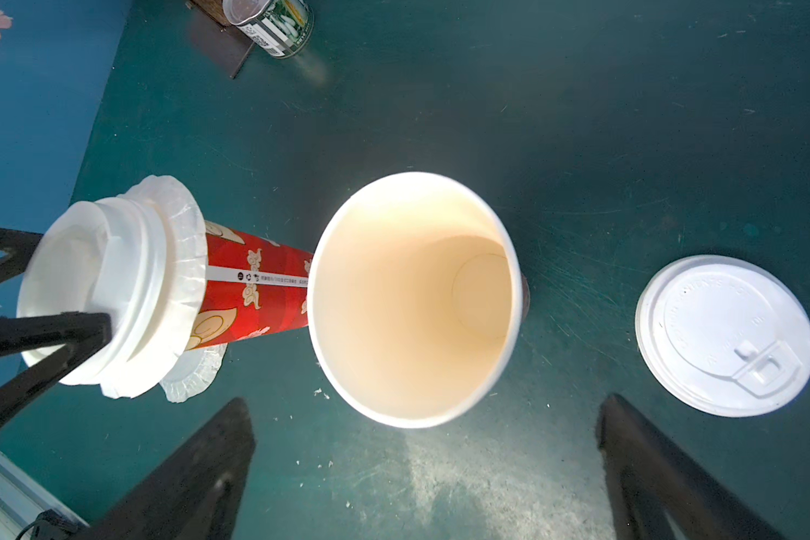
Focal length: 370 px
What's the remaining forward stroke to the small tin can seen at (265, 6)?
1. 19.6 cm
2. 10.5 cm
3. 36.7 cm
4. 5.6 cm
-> 3
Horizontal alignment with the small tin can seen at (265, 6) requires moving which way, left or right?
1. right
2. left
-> 2
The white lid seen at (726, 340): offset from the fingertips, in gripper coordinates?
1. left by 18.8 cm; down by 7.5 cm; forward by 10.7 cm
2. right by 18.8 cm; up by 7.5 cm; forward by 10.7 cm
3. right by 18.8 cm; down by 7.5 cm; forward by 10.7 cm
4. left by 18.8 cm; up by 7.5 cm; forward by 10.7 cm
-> 3
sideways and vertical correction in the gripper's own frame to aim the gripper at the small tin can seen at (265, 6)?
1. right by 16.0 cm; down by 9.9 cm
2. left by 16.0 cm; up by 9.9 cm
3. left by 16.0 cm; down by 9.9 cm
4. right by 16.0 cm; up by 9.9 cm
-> 2
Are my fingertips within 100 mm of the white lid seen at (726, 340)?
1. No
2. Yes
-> 1
